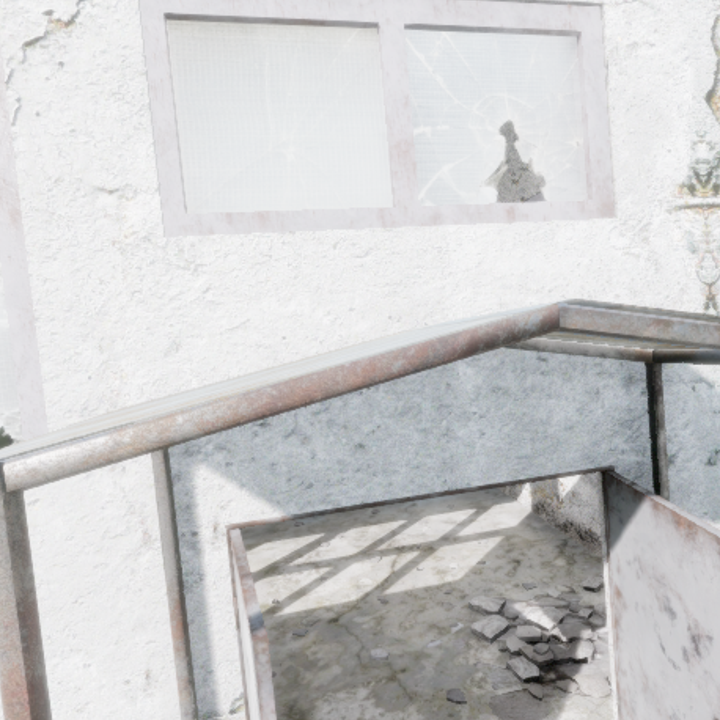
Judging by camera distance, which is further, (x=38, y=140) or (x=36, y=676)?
(x=38, y=140)

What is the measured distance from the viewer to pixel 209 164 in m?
10.2

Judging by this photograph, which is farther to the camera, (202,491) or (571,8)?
(571,8)

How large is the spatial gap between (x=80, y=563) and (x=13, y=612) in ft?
5.53

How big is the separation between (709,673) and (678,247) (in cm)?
243

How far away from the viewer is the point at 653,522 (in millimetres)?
2557

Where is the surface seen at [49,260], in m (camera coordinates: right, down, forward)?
(-1.56, -0.50, 2.68)

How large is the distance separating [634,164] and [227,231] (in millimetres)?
2549

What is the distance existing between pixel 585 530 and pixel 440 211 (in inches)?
223

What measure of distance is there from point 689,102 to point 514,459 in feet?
8.50

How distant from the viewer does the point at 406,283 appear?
2.92 meters

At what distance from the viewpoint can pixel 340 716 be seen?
168 inches

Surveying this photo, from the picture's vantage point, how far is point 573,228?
10.0 feet

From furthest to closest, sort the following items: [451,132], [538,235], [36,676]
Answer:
[451,132], [538,235], [36,676]

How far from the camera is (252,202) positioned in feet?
42.4

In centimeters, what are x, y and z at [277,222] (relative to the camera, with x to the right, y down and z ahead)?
(-45, -77, 285)

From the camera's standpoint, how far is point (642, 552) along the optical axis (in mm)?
2705

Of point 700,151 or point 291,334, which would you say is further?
point 700,151

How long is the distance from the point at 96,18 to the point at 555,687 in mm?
5697

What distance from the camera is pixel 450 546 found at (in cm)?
740

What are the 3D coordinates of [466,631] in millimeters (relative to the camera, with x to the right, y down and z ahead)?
(1137, 2871, 5224)

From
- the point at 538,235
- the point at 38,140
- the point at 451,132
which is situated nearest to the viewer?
the point at 38,140

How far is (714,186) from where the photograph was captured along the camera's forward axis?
10.4ft
